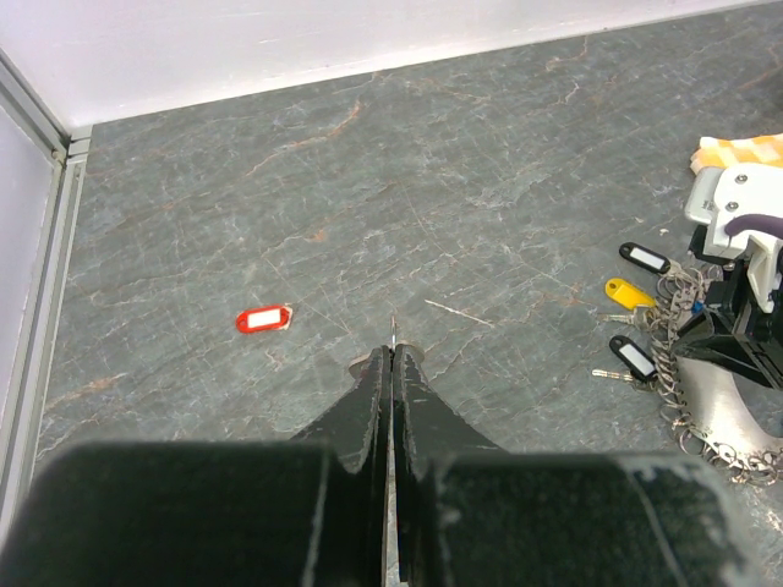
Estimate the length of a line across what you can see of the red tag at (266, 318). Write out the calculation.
Real span ≈ 5.1 cm
Endpoints: (236, 322), (290, 316)
Span in the image = √((290 − 236)² + (322 − 316)²) = 54 px
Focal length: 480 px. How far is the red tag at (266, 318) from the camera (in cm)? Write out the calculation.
Distance from the camera = focal length × real span / span in the image = 480 × 5.1 / 54 = 45.3 cm
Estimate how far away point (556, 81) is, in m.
0.61
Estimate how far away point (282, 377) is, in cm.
41.5
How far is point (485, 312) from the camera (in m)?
0.44
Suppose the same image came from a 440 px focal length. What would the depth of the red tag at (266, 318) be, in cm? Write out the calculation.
Distance from the camera = focal length × real span / span in the image = 440 × 5.1 / 54 = 41.6 cm
